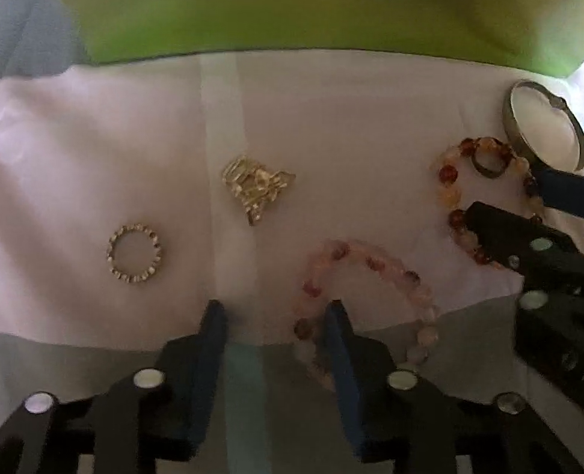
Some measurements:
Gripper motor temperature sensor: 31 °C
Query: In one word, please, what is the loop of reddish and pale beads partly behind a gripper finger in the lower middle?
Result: Bracelet
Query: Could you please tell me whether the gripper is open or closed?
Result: The gripper is open, with a gap between its fingers.
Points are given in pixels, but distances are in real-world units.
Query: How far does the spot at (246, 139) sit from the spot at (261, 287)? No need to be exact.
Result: Approximately 6 cm
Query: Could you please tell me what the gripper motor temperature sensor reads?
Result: 31 °C
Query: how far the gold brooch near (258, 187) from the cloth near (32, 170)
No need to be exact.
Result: Approximately 10 cm
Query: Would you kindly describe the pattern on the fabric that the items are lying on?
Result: The fabric has broad blocks of pale pinkish white and grey, with a faint vertical stripe.
